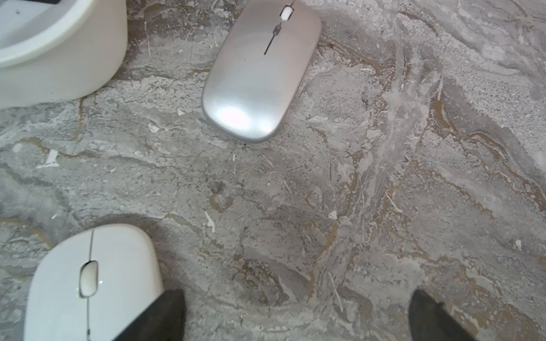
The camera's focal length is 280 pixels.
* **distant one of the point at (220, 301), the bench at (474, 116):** The bench at (474, 116).
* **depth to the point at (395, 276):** 189mm.
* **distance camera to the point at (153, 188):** 186mm.
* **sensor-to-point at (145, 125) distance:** 192mm.
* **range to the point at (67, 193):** 182mm.
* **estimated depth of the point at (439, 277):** 191mm.
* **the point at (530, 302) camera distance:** 194mm.
